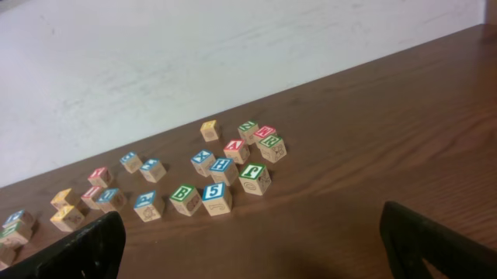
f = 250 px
<question>What lateral offset separates the block near (x=185, y=198) from the gripper's fingertips in centimetres?</question>
<answer>Left by 8.5 cm</answer>
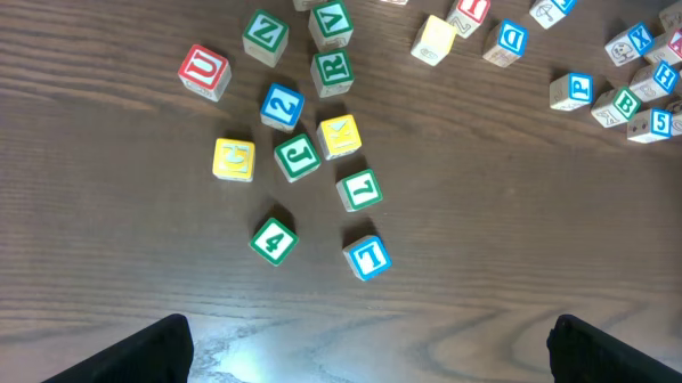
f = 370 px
<question>What lateral offset separates the blue-topped block near (x=282, y=107) from the gripper's fingertips in centimetres?</question>
<answer>Left by 7.2 cm</answer>
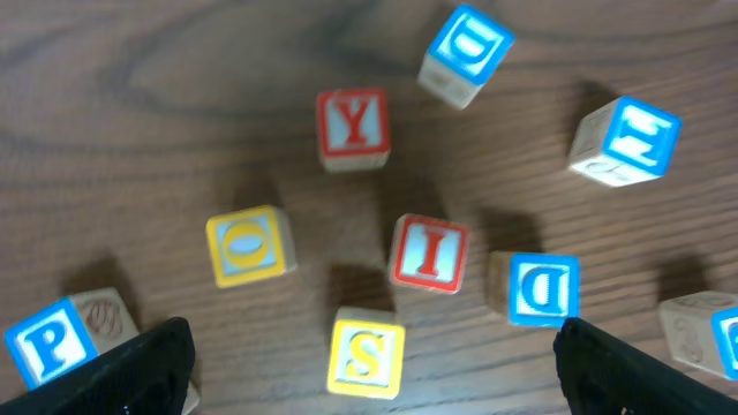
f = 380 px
<question>What lateral offset separates the yellow block near (x=245, y=236) from the gripper's fingertips in centimetres?</question>
<answer>Left by 5.3 cm</answer>
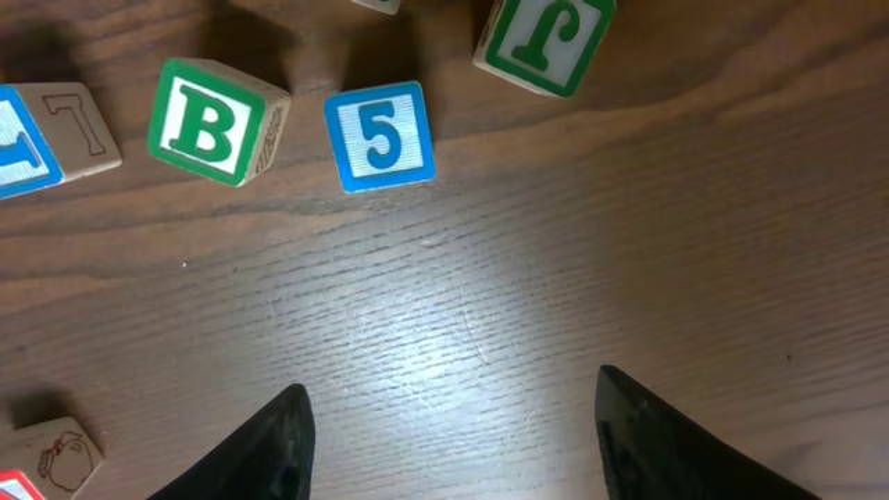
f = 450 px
<question>What lateral offset separates the blue-topped block near (x=378, y=120) from the gripper's fingertips in centimetres?</question>
<answer>Left by 1.9 cm</answer>
